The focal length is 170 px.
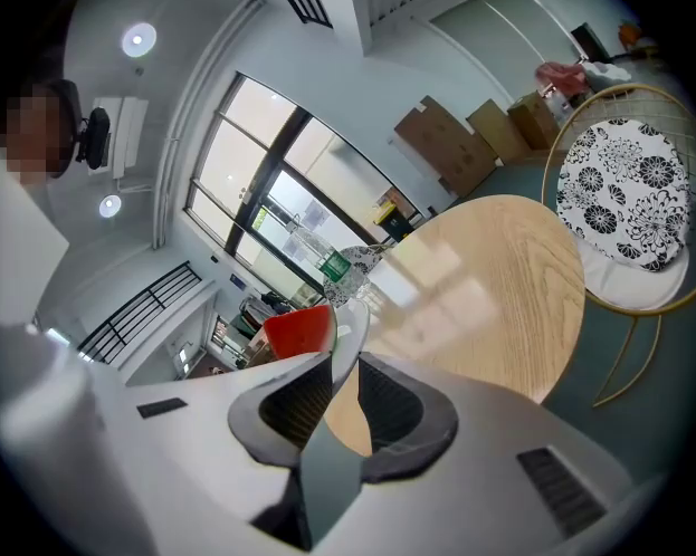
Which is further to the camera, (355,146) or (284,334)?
(355,146)

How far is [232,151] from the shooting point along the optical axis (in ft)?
7.848

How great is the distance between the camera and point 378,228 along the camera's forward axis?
2.892 meters

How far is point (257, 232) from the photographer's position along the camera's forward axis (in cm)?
323.9

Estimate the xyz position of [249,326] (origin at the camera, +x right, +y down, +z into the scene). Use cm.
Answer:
(-233.7, 117.6, 361.9)

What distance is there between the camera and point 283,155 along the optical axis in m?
2.390

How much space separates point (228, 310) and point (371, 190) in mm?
4873

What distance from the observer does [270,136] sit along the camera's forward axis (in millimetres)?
2233

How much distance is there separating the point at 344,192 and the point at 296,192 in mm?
871

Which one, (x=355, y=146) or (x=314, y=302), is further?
(x=314, y=302)

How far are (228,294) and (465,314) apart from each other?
500.1cm

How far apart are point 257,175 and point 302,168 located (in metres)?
0.879

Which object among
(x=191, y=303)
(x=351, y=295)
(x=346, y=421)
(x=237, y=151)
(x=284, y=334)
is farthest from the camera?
(x=191, y=303)

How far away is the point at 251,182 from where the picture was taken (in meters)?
2.634

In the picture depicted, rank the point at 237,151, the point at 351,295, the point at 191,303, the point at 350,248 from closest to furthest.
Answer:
the point at 351,295, the point at 350,248, the point at 237,151, the point at 191,303

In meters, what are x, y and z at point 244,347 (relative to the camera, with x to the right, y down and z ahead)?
(-2.887, 1.974, 4.095)

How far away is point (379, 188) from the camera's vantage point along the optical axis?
2.531 m

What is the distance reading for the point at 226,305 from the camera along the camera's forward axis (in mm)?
4161

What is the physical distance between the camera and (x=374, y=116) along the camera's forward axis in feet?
5.434

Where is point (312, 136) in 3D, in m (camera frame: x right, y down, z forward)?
(-0.580, -2.315, 2.229)

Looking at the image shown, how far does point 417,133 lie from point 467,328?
2.349 metres

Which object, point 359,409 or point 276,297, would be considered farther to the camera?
point 276,297

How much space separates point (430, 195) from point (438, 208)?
0.218m
